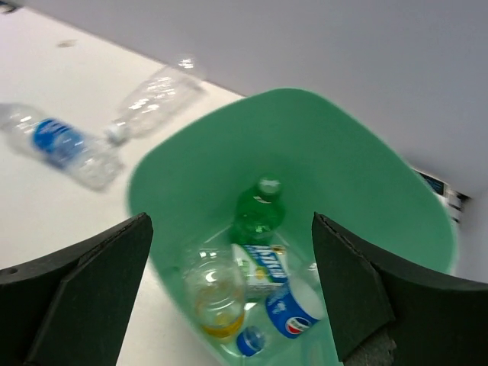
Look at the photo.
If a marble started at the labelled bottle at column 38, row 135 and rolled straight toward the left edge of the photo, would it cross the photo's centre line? no
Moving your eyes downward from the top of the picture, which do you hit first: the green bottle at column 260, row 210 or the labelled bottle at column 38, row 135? the labelled bottle
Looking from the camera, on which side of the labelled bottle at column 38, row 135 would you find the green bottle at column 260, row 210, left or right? right
